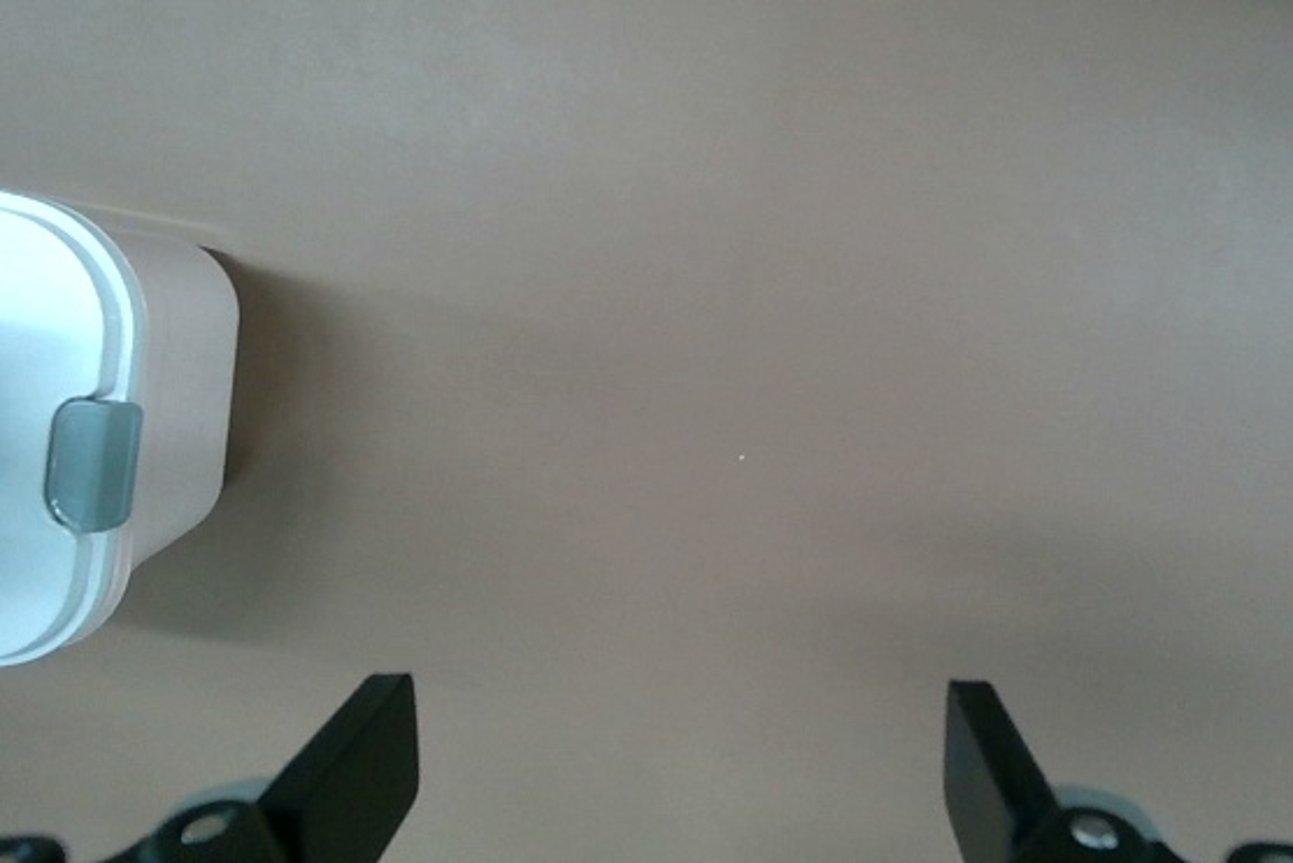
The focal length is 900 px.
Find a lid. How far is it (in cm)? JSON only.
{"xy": [70, 296], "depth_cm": 43.0}
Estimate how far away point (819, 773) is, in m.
0.62
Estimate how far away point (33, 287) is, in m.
0.43
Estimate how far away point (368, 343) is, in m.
0.58
